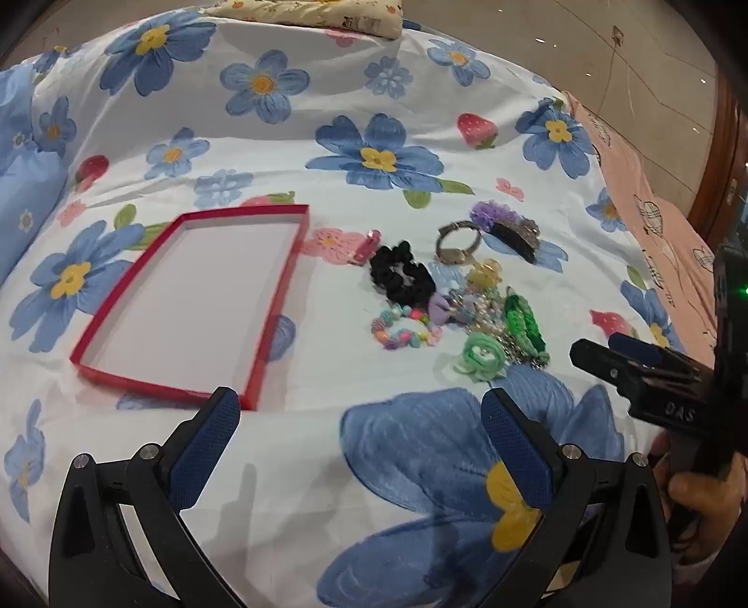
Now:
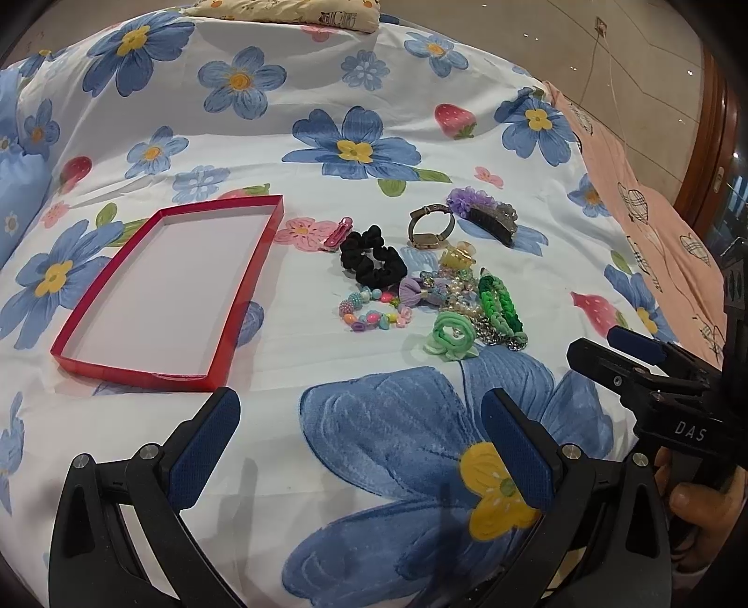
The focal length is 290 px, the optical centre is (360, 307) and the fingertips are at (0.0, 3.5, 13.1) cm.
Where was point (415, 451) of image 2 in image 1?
[446, 469]
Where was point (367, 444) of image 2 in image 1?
[402, 463]
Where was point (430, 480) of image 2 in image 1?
[459, 496]
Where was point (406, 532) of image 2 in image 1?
[436, 544]
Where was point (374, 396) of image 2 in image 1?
[410, 418]
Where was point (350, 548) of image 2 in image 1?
[384, 560]
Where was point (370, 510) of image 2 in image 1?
[404, 524]
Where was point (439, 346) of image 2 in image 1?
[468, 366]
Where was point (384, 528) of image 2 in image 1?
[416, 541]
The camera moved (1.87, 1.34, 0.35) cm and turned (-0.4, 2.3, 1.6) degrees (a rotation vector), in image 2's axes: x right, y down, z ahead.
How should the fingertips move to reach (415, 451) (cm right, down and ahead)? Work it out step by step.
In image 1: (446, 469)
Lens distortion: too large to triangulate
Estimated depth ≈ 15.9 cm
Right of the camera ≈ 3.3 cm
Down from the camera ≈ 8.8 cm
From the fingertips = (right, down, depth) - fingertips = (3.3, 8.8, 15.9) - (0.0, 3.5, 13.1) = (3.3, 5.3, 2.8) cm
Would the fingertips close on that exact spot? no
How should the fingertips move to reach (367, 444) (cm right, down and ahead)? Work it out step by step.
In image 1: (402, 463)
Lens distortion: too large to triangulate
Estimated depth ≈ 15.8 cm
Right of the camera ≈ 0.4 cm
Down from the camera ≈ 8.1 cm
From the fingertips = (right, down, depth) - fingertips = (0.4, 8.1, 15.8) - (0.0, 3.5, 13.1) = (0.4, 4.6, 2.7) cm
Would the fingertips close on that exact spot? no
